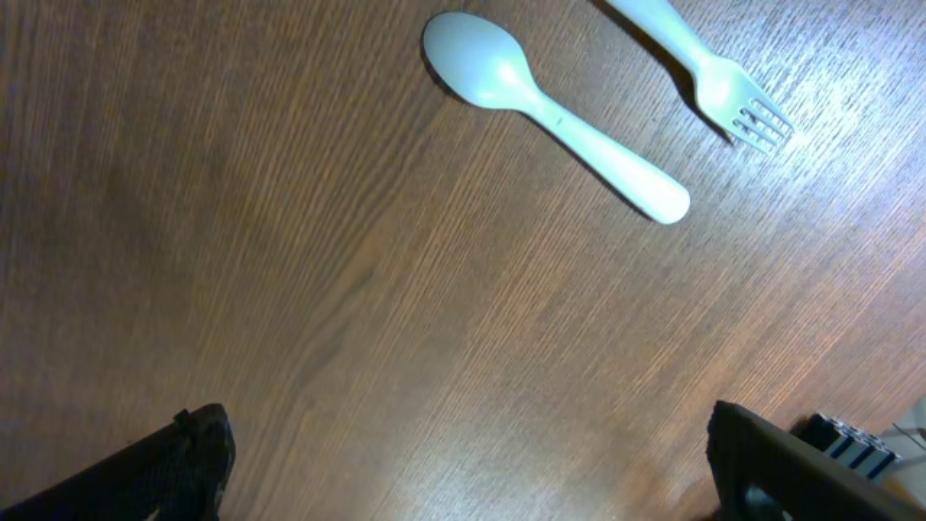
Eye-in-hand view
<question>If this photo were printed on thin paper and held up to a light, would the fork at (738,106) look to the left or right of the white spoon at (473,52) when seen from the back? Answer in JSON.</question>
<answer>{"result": "left"}</answer>
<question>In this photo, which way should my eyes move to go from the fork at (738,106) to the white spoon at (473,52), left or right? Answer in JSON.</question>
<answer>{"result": "left"}</answer>
